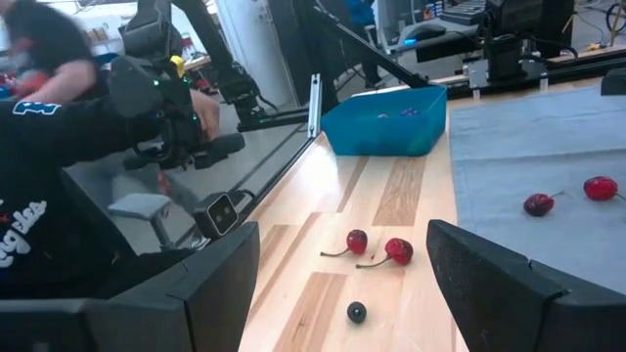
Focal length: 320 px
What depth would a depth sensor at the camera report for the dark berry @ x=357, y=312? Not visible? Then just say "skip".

254 mm

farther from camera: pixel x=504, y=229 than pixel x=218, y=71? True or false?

false

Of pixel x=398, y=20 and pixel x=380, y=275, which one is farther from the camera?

pixel x=398, y=20

